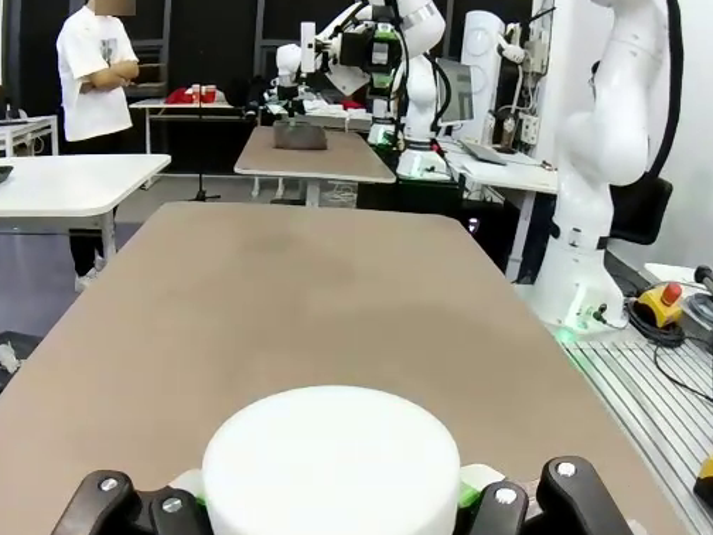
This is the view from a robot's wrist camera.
distance from the white round cap at (331, 487) to point (429, 142) = 198 cm
front-most of point (696, 197), point (44, 215) = Point (44, 215)
the white round cap at (331, 487) z-depth = 10 cm
camera depth of point (103, 7) = 190 cm
